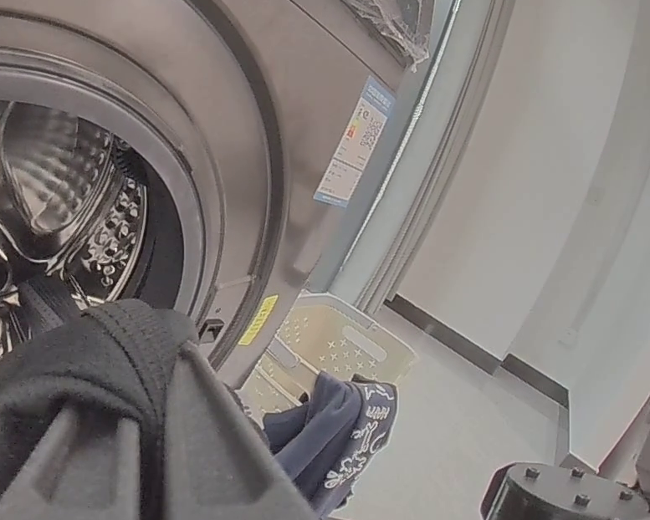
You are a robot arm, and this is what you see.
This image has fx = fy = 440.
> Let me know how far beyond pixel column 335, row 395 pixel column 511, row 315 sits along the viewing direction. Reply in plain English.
With pixel column 335, row 395 set to zero depth, pixel column 511, row 315 sits at 170.9 cm.
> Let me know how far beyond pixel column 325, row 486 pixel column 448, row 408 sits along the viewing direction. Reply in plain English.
With pixel column 325, row 486 set to zero depth, pixel column 448, row 408 sits at 115.2 cm.
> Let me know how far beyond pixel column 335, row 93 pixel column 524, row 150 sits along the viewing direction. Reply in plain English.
With pixel column 335, row 93 set to zero depth, pixel column 524, row 150 sits at 192.8 cm.
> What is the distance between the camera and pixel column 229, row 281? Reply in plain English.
Along the camera's viewing axis, pixel column 229, row 281 is 35.4 cm out.
